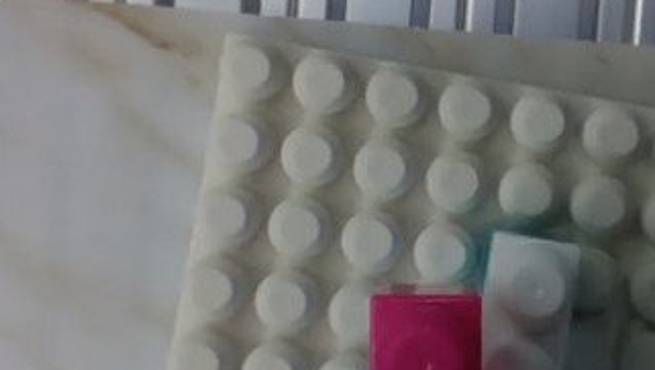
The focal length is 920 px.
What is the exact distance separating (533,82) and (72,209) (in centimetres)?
22.2

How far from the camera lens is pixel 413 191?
0.400m

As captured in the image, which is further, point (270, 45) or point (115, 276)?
point (115, 276)

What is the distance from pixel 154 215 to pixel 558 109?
0.632 feet

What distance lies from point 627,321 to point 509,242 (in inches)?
4.43

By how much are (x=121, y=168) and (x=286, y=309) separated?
0.109 m

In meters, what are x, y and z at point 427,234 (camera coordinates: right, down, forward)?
(0.043, 0.021, 0.394)

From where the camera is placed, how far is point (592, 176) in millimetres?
391

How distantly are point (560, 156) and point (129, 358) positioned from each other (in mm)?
219

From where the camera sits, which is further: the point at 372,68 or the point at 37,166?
the point at 37,166

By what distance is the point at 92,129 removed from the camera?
446 millimetres

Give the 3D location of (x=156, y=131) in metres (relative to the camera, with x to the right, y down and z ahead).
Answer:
(-0.079, -0.025, 0.443)

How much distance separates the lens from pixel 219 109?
16.16 inches

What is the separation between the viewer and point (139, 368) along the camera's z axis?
0.442m

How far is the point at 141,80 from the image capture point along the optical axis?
0.444m

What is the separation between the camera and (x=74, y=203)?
446 mm

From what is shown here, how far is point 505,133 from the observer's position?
0.395 m

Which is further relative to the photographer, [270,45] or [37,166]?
[37,166]

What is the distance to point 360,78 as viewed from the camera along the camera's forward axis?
0.403m

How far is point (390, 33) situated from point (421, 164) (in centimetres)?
7.1

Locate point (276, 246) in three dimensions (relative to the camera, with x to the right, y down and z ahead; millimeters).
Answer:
(-22, 26, 400)
